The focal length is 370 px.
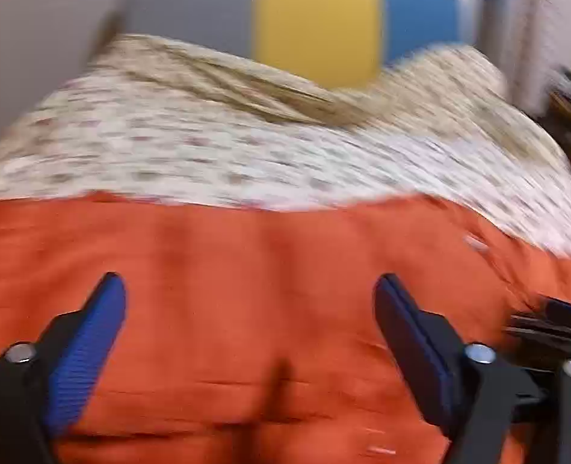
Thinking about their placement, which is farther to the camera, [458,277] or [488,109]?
[488,109]

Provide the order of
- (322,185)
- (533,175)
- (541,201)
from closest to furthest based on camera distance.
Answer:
(322,185) → (541,201) → (533,175)

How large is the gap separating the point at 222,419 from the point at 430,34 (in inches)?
49.55

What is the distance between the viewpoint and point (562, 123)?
1375 mm

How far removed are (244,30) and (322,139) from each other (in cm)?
46.4

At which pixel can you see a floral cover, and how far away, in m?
(190,147), 0.599 m

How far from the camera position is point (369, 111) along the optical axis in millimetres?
1009

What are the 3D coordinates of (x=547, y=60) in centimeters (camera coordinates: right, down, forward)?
(120.9, -70.5, 123.3)

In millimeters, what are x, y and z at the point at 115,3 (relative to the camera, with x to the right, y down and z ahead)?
(-581, -779, 1013)

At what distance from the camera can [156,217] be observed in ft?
0.92

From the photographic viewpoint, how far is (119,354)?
184 mm

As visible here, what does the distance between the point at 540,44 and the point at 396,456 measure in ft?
5.38

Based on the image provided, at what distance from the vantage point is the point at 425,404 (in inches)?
3.17

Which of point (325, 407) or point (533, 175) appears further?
point (533, 175)

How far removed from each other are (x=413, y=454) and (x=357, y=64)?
3.415 feet

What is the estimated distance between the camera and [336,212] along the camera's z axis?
31.3 centimetres

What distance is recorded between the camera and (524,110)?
1293 mm

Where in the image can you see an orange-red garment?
(226, 261)

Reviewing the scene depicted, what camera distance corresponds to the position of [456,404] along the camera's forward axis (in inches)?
2.74
